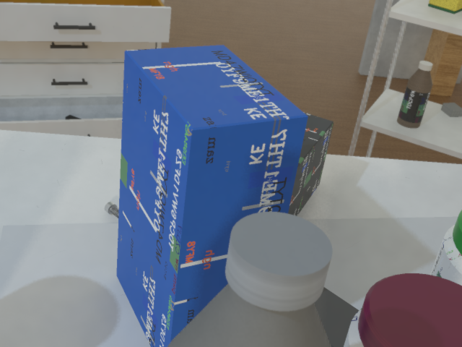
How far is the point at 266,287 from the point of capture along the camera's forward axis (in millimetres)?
174

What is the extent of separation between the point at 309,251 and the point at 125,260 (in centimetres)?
26.4

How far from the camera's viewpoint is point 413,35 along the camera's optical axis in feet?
10.549

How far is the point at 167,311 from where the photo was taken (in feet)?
1.182

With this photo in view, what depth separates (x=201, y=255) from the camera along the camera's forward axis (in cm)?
33.8

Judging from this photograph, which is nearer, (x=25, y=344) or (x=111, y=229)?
(x=25, y=344)

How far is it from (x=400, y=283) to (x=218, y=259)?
101 millimetres

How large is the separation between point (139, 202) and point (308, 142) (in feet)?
0.619

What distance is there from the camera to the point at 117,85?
213.3 cm

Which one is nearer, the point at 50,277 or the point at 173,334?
the point at 173,334

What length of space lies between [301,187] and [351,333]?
0.244 metres

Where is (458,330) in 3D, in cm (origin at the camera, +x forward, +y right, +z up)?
(26.9, 9.7, -6.7)

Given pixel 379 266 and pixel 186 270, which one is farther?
pixel 379 266

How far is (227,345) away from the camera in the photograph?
0.187 meters

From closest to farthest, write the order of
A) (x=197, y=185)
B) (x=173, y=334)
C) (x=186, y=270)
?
(x=197, y=185)
(x=186, y=270)
(x=173, y=334)

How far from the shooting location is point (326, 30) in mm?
3889

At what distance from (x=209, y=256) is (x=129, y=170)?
84 mm

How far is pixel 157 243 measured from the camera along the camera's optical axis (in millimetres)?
360

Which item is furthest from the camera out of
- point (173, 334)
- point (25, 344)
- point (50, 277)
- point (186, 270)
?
point (50, 277)

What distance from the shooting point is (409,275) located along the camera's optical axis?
0.974ft

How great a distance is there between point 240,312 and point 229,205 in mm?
144

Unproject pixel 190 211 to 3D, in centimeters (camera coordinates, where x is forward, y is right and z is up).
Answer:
(31.8, -2.1, -1.9)

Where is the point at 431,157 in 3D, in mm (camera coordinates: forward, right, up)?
(2616, 833, 68)
